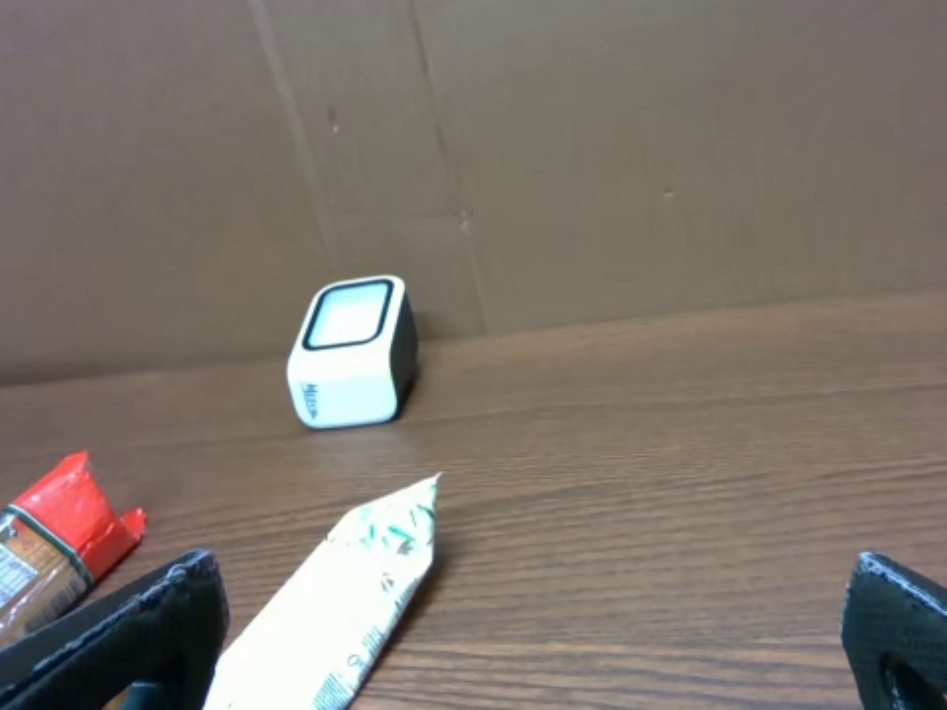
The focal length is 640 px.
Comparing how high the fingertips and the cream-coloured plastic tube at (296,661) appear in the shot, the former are higher.
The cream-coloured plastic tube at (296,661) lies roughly 234 millimetres from the fingertips.
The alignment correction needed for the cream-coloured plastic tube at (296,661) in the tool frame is 104 millimetres to the left and 168 millimetres down.
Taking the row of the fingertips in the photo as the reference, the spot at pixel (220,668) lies below it.
